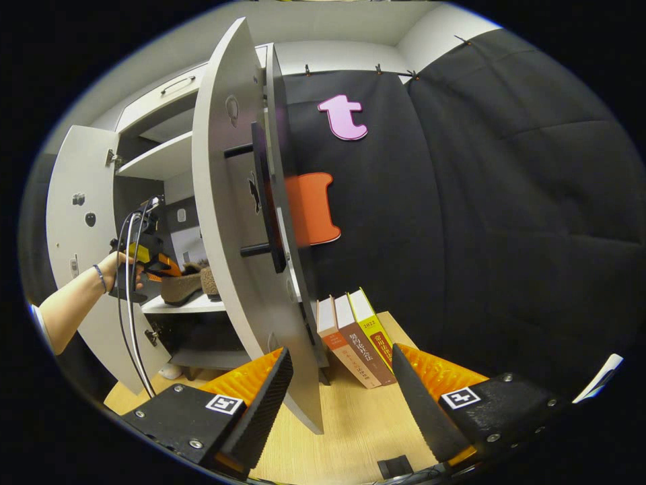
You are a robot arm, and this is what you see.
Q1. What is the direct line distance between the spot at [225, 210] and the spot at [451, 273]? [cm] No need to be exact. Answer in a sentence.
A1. The spot at [225, 210] and the spot at [451, 273] are 100 cm apart.

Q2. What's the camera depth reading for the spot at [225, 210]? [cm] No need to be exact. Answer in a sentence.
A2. In camera coordinates, the spot at [225, 210] has a depth of 15 cm.

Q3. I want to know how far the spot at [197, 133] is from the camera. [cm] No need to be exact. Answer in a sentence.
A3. By my estimate, the spot at [197, 133] is 12 cm from the camera.

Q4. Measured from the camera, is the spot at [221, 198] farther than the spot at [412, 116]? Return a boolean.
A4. false

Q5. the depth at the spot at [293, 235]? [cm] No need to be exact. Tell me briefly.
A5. The spot at [293, 235] sits 38 cm from the camera.

